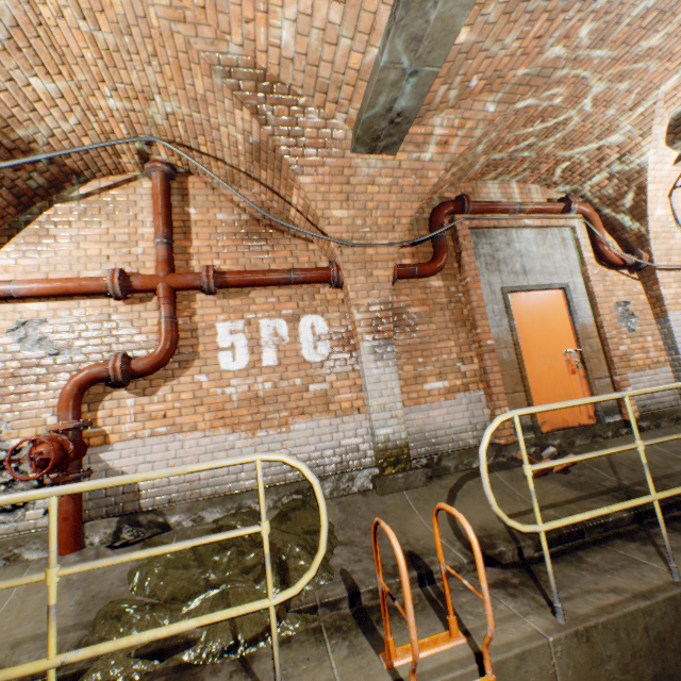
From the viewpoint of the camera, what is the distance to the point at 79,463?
3.52 m

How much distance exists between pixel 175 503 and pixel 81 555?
2.84 ft

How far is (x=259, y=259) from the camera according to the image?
4.52 m

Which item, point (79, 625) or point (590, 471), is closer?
point (79, 625)

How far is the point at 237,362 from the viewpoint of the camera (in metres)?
4.19

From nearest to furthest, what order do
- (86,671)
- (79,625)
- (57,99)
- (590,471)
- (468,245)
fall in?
(86,671)
(79,625)
(57,99)
(590,471)
(468,245)

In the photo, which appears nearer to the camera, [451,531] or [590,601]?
[590,601]

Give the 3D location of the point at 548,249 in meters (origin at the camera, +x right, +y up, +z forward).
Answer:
(3.38, 1.48, 5.54)

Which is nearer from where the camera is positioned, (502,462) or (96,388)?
(96,388)

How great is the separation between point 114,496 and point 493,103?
6.01m

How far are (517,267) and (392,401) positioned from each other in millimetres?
3028

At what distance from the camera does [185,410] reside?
3955 mm

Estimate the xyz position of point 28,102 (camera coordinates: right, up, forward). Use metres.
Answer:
(-2.88, 2.19, 3.14)

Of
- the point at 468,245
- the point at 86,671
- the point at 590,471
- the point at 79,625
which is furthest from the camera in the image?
the point at 468,245

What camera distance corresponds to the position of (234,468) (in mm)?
3943

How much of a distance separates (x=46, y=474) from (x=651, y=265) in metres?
8.65

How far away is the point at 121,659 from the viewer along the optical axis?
223cm

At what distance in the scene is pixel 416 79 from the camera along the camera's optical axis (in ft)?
10.1

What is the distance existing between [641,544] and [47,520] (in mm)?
5585

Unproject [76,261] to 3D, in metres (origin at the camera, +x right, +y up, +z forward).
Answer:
(-3.12, 0.94, 4.02)

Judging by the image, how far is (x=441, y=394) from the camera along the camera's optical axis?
15.4ft

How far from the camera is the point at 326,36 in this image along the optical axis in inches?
112

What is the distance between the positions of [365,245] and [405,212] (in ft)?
2.26
